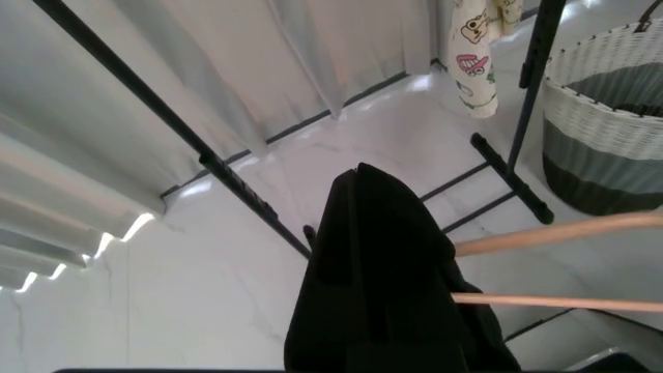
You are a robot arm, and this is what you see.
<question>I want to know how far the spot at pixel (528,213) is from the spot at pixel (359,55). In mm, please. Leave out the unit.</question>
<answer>889</answer>
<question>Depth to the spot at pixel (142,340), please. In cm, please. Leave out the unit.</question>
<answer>127.7</answer>
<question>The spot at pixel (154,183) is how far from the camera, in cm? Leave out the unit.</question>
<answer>153.7</answer>
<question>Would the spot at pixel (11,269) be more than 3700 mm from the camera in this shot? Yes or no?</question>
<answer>No</answer>
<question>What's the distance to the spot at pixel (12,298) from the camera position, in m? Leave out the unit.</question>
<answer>1.560</answer>
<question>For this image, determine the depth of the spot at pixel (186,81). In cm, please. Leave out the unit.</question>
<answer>118.9</answer>
